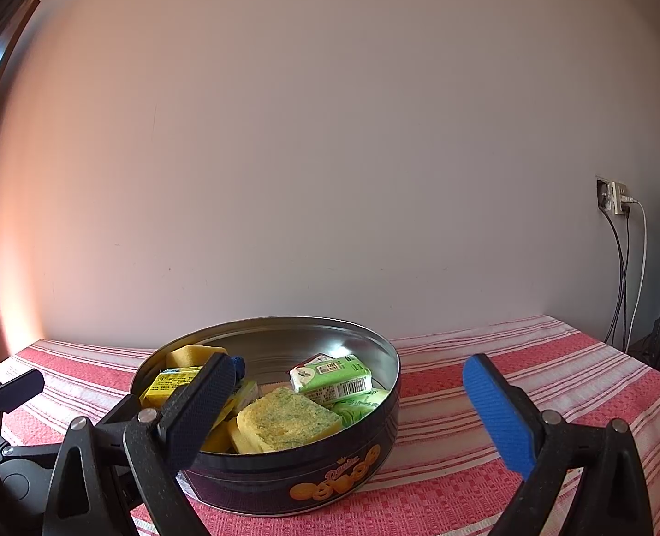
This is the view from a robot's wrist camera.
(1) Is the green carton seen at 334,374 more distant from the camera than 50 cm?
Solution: no
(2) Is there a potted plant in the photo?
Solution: No, there is not.
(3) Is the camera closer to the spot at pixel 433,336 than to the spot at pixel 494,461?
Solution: no
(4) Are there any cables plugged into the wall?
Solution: Yes, cables are plugged in at the wall on the right.
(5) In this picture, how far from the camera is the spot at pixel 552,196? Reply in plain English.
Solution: Along the camera's viewing axis, the spot at pixel 552,196 is 40.8 cm out.
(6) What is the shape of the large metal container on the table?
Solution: The container is round.
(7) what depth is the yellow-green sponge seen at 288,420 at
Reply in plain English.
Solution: In camera coordinates, the yellow-green sponge seen at 288,420 has a depth of 17.0 cm.
